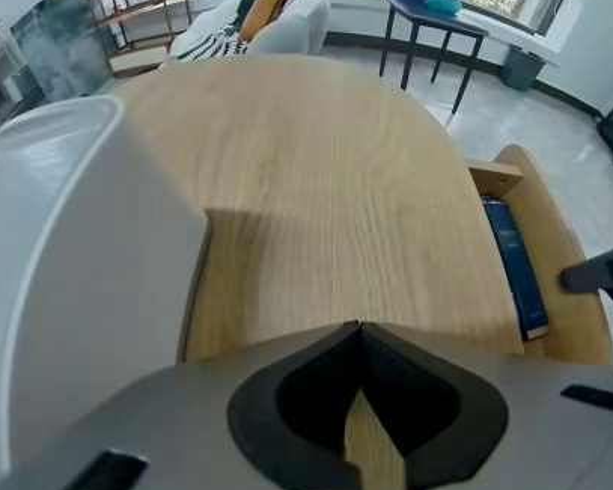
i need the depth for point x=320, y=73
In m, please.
0.22
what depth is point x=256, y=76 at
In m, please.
0.22
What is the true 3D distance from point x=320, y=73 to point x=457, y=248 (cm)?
24
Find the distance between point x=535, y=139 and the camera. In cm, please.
78
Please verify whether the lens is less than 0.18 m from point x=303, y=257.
Yep
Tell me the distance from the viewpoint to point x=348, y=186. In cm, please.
15
